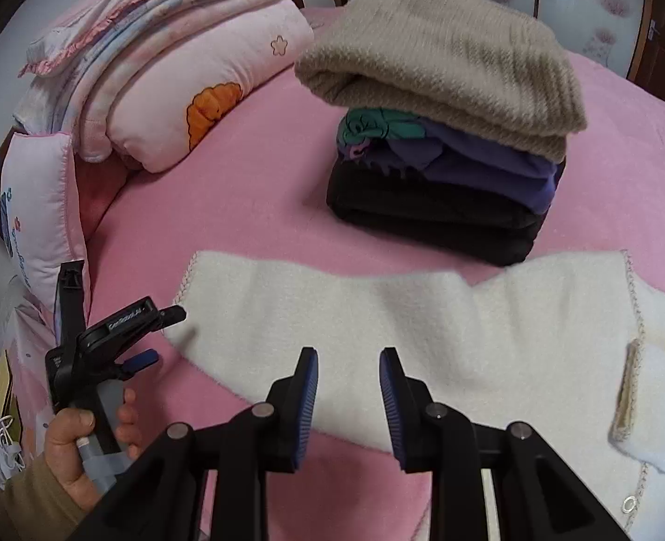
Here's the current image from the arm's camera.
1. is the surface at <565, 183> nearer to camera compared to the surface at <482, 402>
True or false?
false
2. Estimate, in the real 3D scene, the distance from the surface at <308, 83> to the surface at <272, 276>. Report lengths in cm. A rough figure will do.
about 22 cm
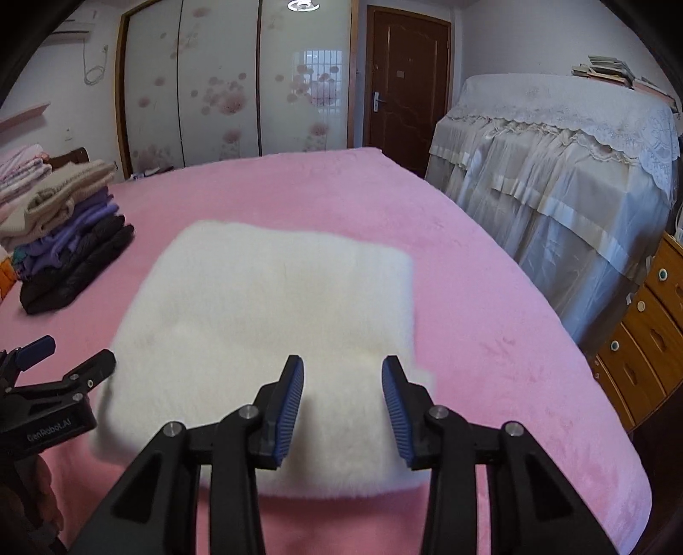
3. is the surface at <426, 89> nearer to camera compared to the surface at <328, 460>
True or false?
false
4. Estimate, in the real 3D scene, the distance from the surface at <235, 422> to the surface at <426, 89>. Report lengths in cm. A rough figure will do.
about 305 cm
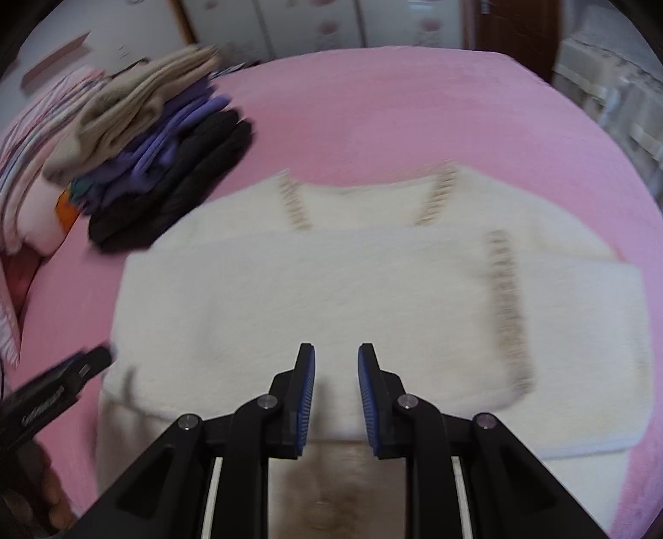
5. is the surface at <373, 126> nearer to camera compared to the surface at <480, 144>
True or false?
false
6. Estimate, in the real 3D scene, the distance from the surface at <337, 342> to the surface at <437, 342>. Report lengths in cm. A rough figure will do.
about 7 cm
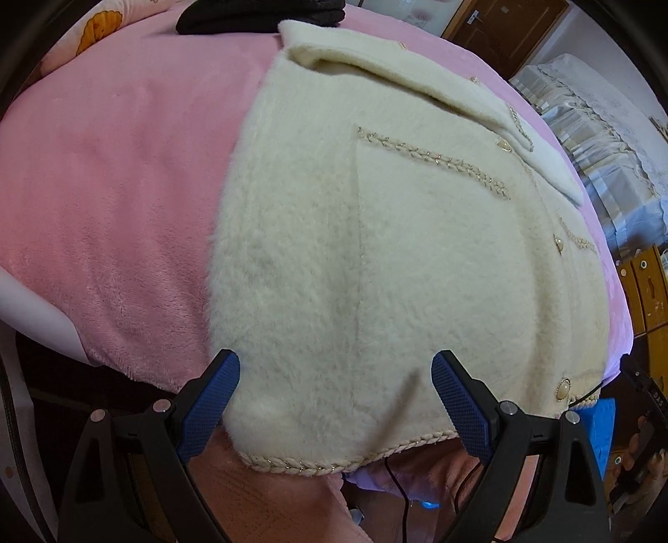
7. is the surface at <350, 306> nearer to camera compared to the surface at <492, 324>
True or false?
true
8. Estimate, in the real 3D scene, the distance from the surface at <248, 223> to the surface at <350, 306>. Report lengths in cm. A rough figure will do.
about 6 cm
